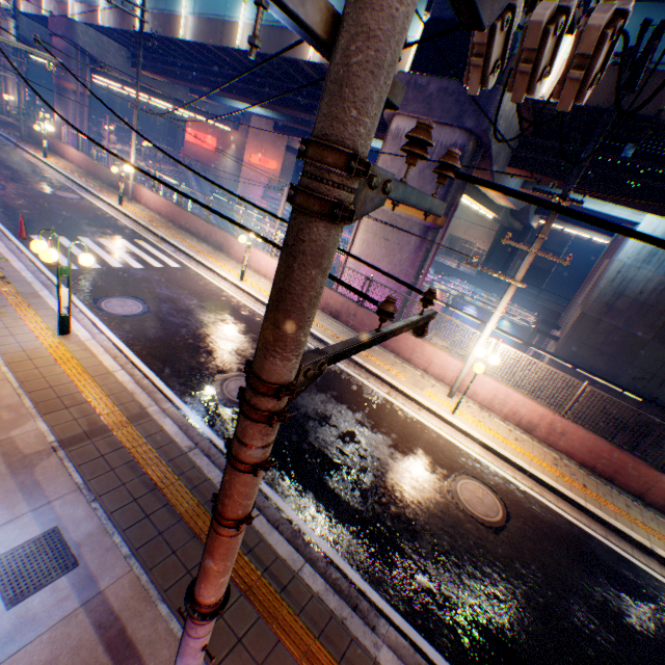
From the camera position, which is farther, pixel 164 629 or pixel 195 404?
pixel 195 404

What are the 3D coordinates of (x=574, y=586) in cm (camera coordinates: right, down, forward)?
(460, 484, 634)

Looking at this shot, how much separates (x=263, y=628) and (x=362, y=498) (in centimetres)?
288

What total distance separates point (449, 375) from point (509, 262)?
32.9m

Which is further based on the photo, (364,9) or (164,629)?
(164,629)

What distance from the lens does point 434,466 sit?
8.12 m

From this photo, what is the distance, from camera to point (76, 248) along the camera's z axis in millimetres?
12555

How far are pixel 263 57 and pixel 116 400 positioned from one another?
19693 mm

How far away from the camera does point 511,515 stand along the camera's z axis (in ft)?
24.5

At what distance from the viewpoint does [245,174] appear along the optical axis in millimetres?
41438

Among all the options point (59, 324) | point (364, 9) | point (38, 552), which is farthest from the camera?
point (59, 324)

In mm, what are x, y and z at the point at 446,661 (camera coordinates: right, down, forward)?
(1576, 4555, 4605)

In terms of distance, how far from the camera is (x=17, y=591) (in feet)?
12.2

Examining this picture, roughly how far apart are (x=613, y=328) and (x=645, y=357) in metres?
2.00

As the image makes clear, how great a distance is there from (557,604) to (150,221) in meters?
21.3

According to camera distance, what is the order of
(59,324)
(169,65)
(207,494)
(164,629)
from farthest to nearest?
(169,65) > (59,324) > (207,494) > (164,629)

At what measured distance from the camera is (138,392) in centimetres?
690

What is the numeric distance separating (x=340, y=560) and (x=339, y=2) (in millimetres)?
19329

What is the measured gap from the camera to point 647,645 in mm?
5750

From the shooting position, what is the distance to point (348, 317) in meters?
13.5

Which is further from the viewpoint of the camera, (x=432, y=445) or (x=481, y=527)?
(x=432, y=445)

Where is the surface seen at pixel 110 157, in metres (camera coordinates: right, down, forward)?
(-17.31, -13.66, 25.94)

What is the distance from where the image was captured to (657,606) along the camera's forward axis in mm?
6539
